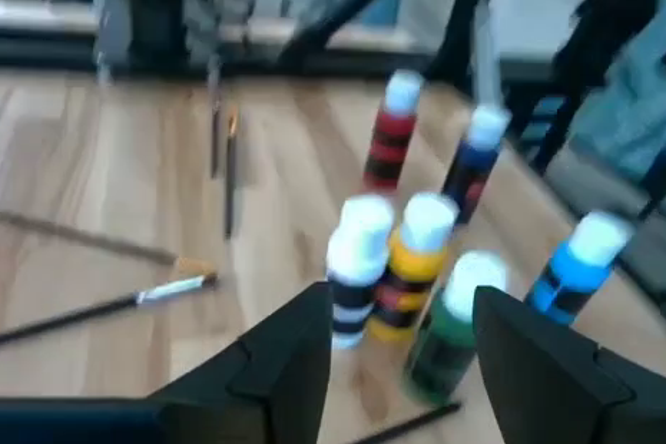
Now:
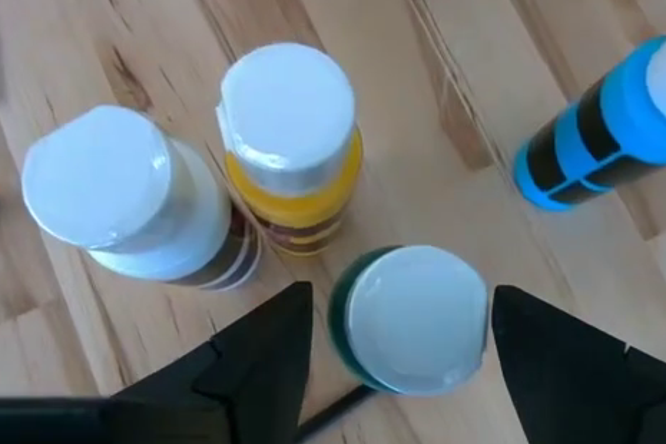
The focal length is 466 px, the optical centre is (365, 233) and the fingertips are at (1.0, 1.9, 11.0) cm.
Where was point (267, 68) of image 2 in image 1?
[425, 199]
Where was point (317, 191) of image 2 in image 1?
[432, 253]
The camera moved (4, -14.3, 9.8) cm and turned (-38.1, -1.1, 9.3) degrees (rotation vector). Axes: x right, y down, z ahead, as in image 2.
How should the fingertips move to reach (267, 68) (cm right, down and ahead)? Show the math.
Match in image 1: (425, 199)
Lens distortion: small
Corrected for the turn = (425, 199) rotated by (38.1, 1.1, -9.3) degrees = (417, -206)
Parallax in y = -206 - 68 = -274 px
Pixels from centre = -206 - 233 = -439 px
Depth = (focal length · move down - pixels from centre · move ahead) / parallax = (466 · (-14.3) - (-439) · 9.8) / (-274) = (-6663.8 - (-4302.2)) / (-274) = -2361.6 / (-274) = 8.6 cm
Right of the camera = (x - centre x) · depth / focal length = (267 - 365) · 8.6 / 466 = -1.8 cm
Down from the camera = (y - centre y) · depth / focal length = (68 - 233) · 8.6 / 466 = -3.0 cm
Offset = (right, down, depth) - fingertips = (-1.8, -3.0, 8.6) - (1.0, 1.9, 11.0) = (-2.8, -4.9, -2.4) cm
Between the fingers? no
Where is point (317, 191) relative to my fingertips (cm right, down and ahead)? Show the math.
Match in image 1: (432, 253)
Lens distortion: small
Corrected for the turn = (432, 253) rotated by (38.1, 1.1, -9.3) degrees = (431, -117)
Parallax in y = -117 - 191 = -308 px
Pixels from centre = -117 - 233 = -350 px
Depth = (focal length · move down - pixels from centre · move ahead) / parallax = (466 · (-14.3) - (-350) · 9.8) / (-308) = (-6663.8 - (-3430)) / (-308) = -3233.8 / (-308) = 10.5 cm
Right of the camera = (x - centre x) · depth / focal length = (317 - 365) · 10.5 / 466 = -1.1 cm
Down from the camera = (y - centre y) · depth / focal length = (191 - 233) · 10.5 / 466 = -0.9 cm
Offset = (right, down, depth) - fingertips = (-1.1, -0.9, 10.5) - (1.0, 1.9, 11.0) = (-2.1, -2.8, -0.5) cm
Between the fingers? no
